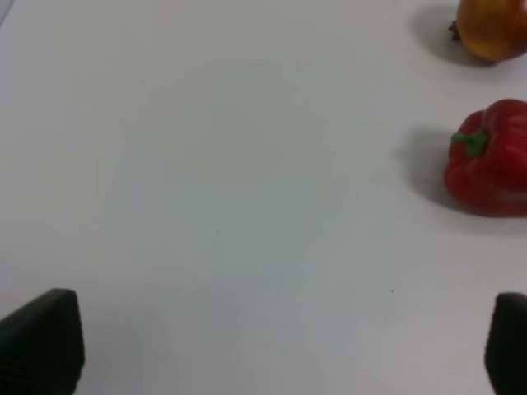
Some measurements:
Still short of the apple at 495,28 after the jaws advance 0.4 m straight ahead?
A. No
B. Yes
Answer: A
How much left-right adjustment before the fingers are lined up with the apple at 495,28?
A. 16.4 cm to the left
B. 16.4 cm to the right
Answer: B
